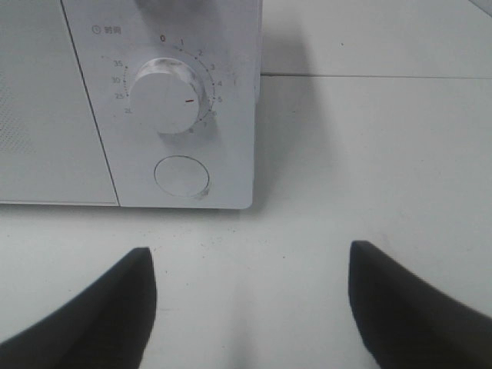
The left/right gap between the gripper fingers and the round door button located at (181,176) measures 4 cm to the left.
